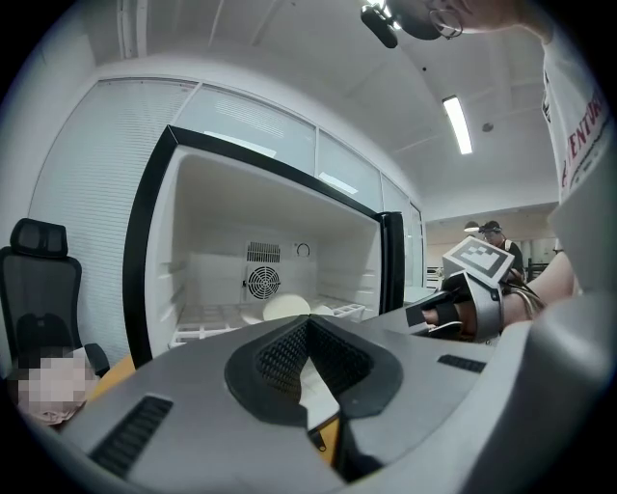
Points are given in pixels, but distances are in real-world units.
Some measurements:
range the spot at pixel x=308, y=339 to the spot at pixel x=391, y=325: 7.7 centimetres
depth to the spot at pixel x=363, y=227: 31.3 centimetres
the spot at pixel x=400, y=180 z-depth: 218.5 centimetres
